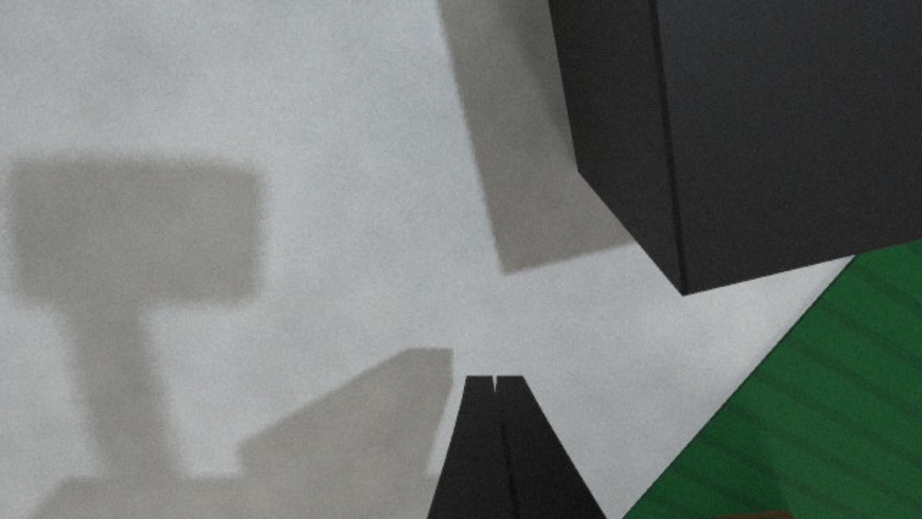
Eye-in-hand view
How far does pixel x=808, y=493 sit to either side of the jaws?
[A] right 114 mm
[B] left 114 mm
Answer: A
34 mm forward along the gripper axis — would that still leave it short of pixel x=808, y=493?
[A] No
[B] Yes
Answer: B
how much up/down does the arm need to go, in the tool frame, to face the box seen at x=746, y=127 straight on
[A] up 67 mm
[B] down 67 mm
Answer: A
Relative to the gripper, how far over to the left or right is the box seen at x=746, y=127?
[A] right 33 mm
[B] left 33 mm
Answer: A
Up or down in the image to point at pixel x=808, y=493?
[A] down
[B] up
Answer: A
